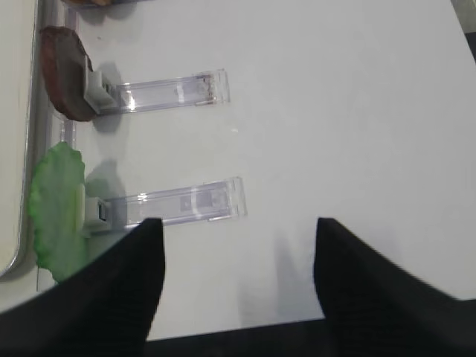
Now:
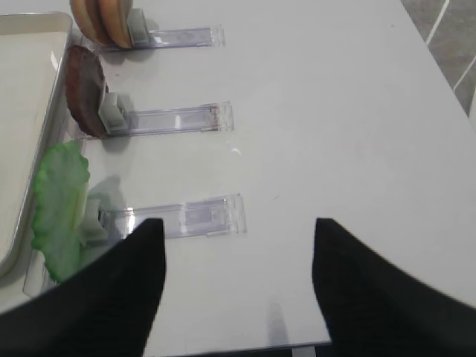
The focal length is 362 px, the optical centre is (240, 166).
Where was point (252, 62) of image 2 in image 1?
[247, 13]
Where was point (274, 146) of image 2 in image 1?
[272, 118]
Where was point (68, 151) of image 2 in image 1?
[59, 155]
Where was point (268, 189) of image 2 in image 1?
[267, 168]
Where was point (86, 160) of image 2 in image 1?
[78, 152]
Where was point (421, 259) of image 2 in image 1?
[418, 236]
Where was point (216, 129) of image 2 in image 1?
[211, 102]
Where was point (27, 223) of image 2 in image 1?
[30, 216]
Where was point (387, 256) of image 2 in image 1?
[385, 234]
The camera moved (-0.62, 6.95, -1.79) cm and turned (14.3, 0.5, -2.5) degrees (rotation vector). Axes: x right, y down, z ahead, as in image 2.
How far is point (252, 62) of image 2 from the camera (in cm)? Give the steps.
Match in image 1: (247, 13)
Lens distortion: small
With the camera's turn undone = (247, 13) rotated by (-14.3, -0.5, 2.5) degrees = (248, 112)
Disparity in y = 112 - 62 = 50 px
Pixels from centre = 112 - 166 = -54 px
Depth = (focal length * move down - pixels from centre * move ahead) / disparity = (362 * 6.95 - (-54) * (-1.79)) / 50 = (2515.9 - 96.66) / 50 = 2419.24 / 50 = 48.4 cm
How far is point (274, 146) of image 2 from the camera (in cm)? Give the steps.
Match in image 1: (272, 118)
Lens distortion: small
With the camera's turn undone = (272, 118) rotated by (-14.3, -0.5, 2.5) degrees = (269, 210)
Disparity in y = 210 - 146 = 64 px
Pixels from centre = 210 - 166 = 44 px
Depth = (focal length * move down - pixels from centre * move ahead) / disparity = (362 * 6.95 - 44 * (-1.79)) / 64 = (2515.9 - (-78.76)) / 64 = 2594.66 / 64 = 40.5 cm
